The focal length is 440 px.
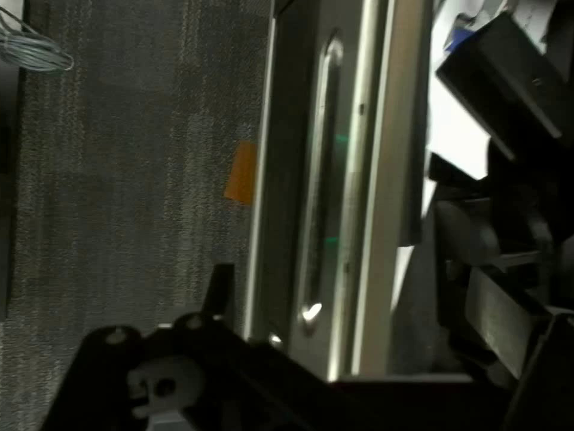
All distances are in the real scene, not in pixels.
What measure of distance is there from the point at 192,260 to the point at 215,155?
228mm

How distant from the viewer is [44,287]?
2.766ft

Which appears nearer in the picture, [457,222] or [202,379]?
[202,379]

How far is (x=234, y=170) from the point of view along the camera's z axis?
933 millimetres

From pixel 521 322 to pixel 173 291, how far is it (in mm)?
867

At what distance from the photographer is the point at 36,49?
1.648ft

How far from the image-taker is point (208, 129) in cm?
90.3

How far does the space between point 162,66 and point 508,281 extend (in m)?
0.84

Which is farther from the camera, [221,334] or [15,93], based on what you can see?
[15,93]

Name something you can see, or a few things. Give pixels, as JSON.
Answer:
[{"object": "dark-grey metal drawer", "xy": [380, 239]}]

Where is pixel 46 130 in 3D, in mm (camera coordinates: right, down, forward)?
(-451, -160, 807)

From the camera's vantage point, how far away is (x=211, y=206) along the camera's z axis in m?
0.93

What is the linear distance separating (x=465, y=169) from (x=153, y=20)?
2.503ft

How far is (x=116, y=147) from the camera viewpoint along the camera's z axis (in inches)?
33.48

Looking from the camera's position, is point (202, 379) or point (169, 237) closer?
point (202, 379)

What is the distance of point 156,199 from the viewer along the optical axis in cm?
88.9

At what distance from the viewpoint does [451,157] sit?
0.879ft

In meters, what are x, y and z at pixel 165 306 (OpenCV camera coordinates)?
(-0.259, 0.195, 0.928)
